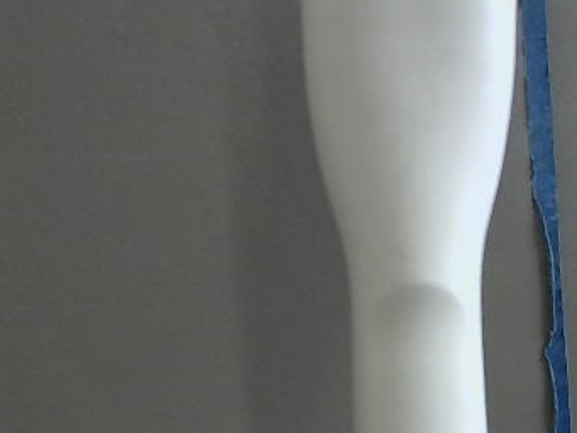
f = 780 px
Need depth of point (313, 244) from the camera.
A: 643 mm
B: 320 mm
C: 1291 mm
D: 2593 mm
Answer: B
How far does the camera sit from point (256, 136)?
A: 811 mm
B: 194 mm
C: 313 mm
D: 503 mm
Answer: C
Estimate the real-world distance between point (420, 149) and point (256, 136).
A: 196 mm
B: 91 mm
Answer: A
